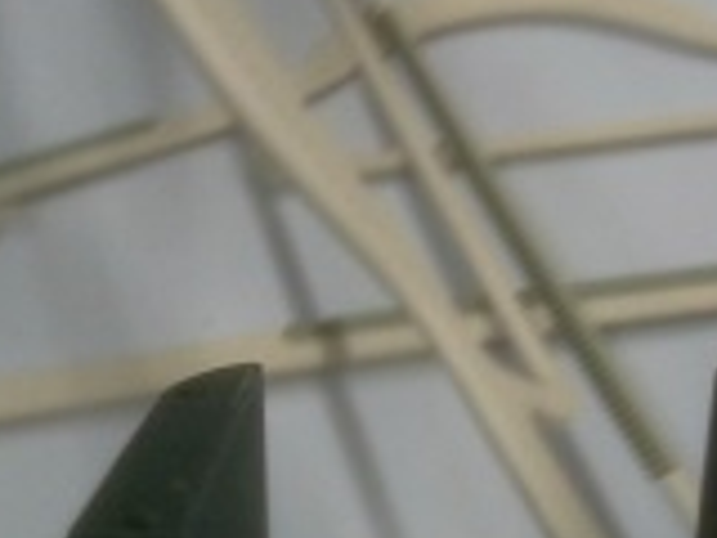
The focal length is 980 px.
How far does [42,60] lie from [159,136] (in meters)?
0.047

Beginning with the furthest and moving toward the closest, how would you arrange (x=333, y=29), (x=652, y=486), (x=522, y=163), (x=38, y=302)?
1. (x=333, y=29)
2. (x=522, y=163)
3. (x=38, y=302)
4. (x=652, y=486)

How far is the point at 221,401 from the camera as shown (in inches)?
3.64

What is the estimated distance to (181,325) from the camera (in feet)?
0.796

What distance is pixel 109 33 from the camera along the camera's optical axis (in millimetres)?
298

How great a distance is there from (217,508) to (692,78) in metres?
0.249

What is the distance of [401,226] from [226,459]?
0.585 ft

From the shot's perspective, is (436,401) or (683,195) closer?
(436,401)

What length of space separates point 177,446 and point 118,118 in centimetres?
21.0

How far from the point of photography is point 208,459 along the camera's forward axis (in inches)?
3.18

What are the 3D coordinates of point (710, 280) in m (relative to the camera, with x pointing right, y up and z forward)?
(0.091, -0.003, 0.248)

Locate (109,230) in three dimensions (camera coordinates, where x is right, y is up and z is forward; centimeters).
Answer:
(-6.4, 0.9, 25.9)

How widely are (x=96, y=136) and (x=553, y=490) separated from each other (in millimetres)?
155

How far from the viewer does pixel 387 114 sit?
0.922 ft

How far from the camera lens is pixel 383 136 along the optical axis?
0.276 m

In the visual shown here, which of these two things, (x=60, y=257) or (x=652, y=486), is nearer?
(x=652, y=486)

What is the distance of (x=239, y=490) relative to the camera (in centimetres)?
8.7

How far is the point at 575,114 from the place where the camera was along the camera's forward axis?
0.281m

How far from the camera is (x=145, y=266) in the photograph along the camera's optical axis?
0.828ft

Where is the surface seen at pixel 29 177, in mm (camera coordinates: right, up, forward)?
(-87, 24, 266)

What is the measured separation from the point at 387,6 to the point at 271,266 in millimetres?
98

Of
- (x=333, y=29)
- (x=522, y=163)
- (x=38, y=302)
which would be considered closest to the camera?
(x=38, y=302)

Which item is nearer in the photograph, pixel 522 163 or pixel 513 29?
pixel 522 163
